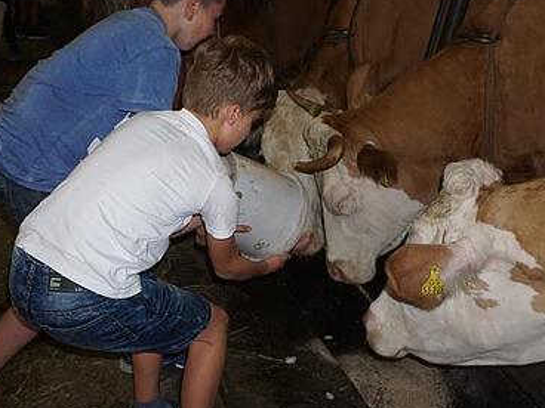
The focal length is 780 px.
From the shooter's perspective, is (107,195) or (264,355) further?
(264,355)

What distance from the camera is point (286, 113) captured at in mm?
3846

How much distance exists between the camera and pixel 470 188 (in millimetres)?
2036

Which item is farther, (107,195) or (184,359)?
(184,359)

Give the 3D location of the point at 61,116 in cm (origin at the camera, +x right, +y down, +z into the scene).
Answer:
(-67, -28, 249)

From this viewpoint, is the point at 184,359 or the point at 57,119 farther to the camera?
the point at 184,359

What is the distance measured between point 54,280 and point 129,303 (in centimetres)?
20

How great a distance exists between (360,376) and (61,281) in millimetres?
1632

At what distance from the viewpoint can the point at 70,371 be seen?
3.21m

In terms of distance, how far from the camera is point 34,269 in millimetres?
2048

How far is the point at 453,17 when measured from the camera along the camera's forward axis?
140 inches

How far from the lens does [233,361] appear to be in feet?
10.5

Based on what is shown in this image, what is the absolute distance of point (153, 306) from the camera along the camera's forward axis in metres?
2.14

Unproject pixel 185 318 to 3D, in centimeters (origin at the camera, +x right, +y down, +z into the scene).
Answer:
(-24, 32, 224)

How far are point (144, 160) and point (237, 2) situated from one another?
475 cm

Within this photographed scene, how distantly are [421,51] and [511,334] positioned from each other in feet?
9.16

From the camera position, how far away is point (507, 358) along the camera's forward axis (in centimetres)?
219

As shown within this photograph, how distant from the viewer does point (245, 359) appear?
3224 millimetres

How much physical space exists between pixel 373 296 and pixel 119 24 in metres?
2.08

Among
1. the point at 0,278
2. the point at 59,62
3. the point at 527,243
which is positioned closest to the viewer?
the point at 527,243

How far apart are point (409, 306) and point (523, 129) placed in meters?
1.46

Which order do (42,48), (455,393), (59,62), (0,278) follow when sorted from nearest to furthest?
(59,62) < (455,393) < (0,278) < (42,48)

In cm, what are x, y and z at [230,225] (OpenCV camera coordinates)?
(-11, 6, 206)
